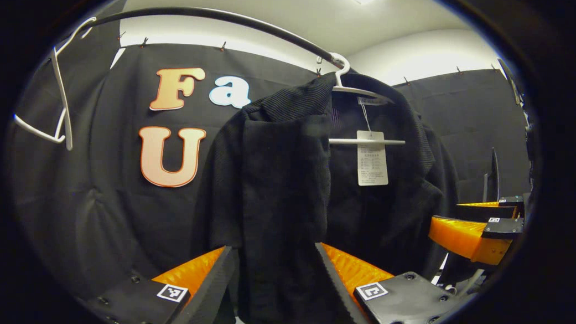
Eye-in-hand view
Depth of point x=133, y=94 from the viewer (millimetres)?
roughly 494 mm
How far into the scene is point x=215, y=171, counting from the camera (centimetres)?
roughly 19.5 cm
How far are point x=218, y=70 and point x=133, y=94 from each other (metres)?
roughly 0.431 m
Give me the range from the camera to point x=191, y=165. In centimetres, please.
roughly 62.2 cm
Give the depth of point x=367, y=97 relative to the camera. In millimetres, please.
roughly 237 mm
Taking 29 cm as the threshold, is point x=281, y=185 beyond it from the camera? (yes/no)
no
